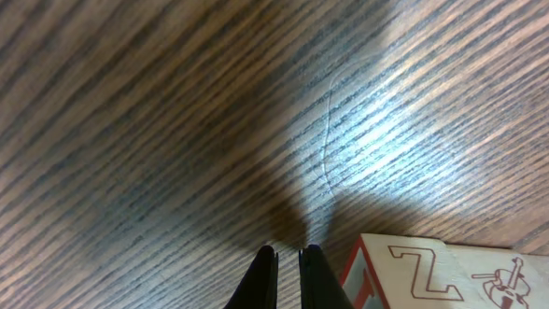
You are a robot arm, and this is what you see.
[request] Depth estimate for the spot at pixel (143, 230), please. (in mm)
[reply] Around 95 mm
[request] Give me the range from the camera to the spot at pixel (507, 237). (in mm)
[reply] Around 103 mm
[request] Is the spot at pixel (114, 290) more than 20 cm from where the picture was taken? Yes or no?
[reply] No
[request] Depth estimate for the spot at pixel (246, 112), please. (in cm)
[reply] Around 7.7 cm
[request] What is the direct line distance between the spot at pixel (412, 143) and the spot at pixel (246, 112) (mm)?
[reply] Around 47 mm
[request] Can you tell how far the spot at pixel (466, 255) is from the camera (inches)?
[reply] Around 3.9 in
